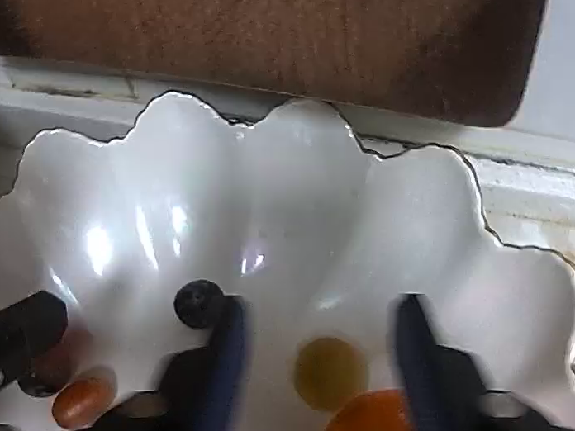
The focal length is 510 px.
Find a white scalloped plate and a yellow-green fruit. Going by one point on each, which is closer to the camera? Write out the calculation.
White scalloped plate: at (164, 182), depth ~ 22.3 cm
Yellow-green fruit: at (330, 374), depth ~ 19.5 cm
Comparison: 19.5 < 22.3
Closer to the camera: yellow-green fruit
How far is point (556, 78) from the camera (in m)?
0.181
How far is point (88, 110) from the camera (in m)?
0.267
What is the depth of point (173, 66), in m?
0.188
